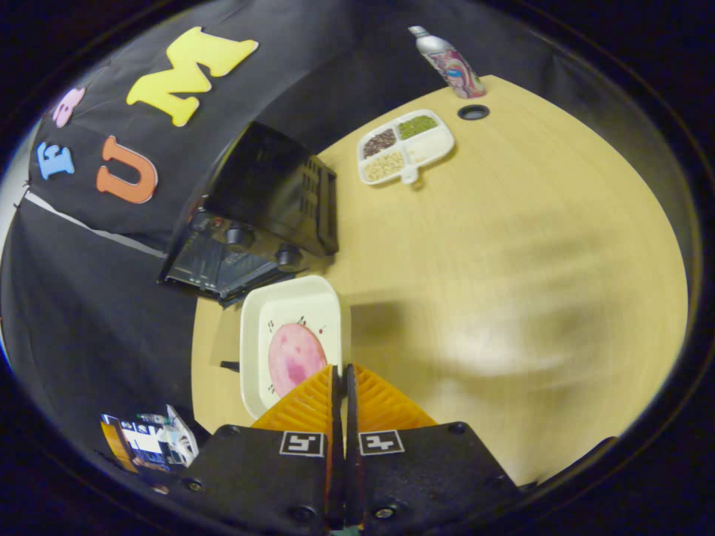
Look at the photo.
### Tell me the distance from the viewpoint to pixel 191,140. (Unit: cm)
45.1 cm

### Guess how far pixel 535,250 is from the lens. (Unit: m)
0.177 m

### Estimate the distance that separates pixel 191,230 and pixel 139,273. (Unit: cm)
97.8 cm

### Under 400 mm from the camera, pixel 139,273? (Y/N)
N

